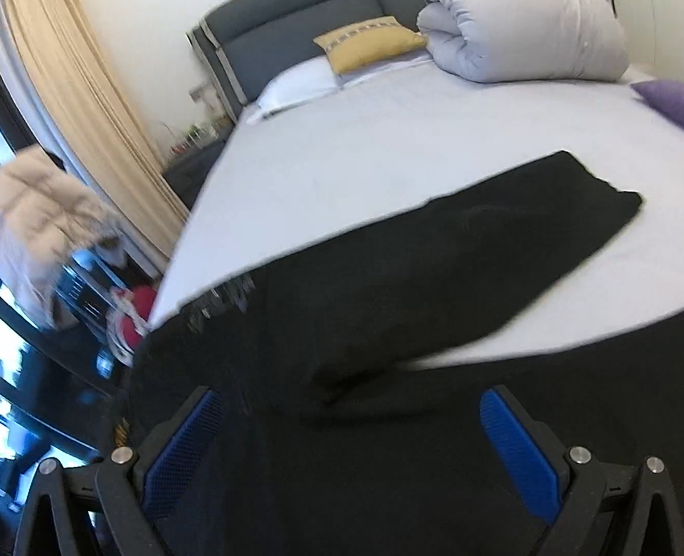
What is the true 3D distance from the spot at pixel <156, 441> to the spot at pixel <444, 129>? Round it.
A string stretched from the spot at pixel <156, 441> to the spot at pixel <444, 129> would measure 0.65 meters.
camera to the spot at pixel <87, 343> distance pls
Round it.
The z-distance from the camera to the spot at pixel <87, 343> is 1.13 meters.
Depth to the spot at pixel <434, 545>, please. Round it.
The estimated depth of the spot at pixel <434, 545> from the camera is 0.16 meters.
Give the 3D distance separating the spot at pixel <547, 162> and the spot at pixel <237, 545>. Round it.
A straight line from the spot at pixel <547, 162> to the spot at pixel <237, 545> would be 0.60 meters long.
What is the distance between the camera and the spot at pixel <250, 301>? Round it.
From the viewpoint of this photo, the spot at pixel <250, 301> is 0.39 meters away.
